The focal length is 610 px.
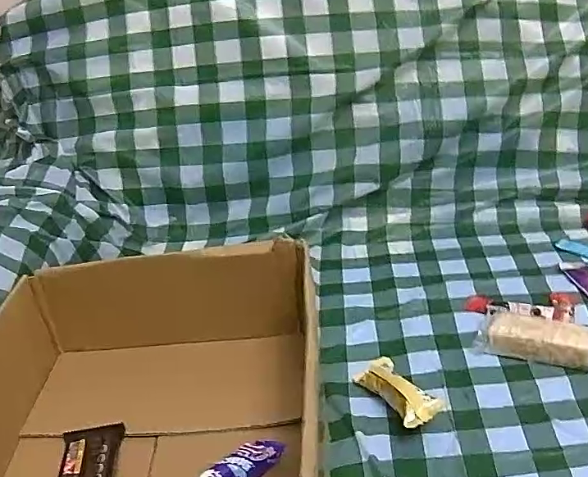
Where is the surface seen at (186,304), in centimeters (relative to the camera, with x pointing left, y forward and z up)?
(10.4, 58.9, -6.4)

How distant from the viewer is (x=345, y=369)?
58.6 cm

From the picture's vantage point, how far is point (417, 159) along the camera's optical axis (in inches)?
31.30

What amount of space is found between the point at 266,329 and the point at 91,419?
19.0 cm

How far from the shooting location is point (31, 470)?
18.02 inches

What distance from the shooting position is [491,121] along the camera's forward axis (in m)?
0.782

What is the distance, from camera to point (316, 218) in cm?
80.6

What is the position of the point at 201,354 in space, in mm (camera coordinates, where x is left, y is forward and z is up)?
(90, 585, -112)

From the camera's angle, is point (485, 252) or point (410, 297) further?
point (485, 252)

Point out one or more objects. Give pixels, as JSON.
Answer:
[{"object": "box", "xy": [306, 374]}]

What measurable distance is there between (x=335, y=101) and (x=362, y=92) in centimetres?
3.8

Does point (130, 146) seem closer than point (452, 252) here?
No

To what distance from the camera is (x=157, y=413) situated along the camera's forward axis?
1.690 ft

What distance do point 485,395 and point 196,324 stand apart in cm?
28.6

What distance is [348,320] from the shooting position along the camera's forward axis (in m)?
0.658

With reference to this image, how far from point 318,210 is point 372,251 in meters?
0.090

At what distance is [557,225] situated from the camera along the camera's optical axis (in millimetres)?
770
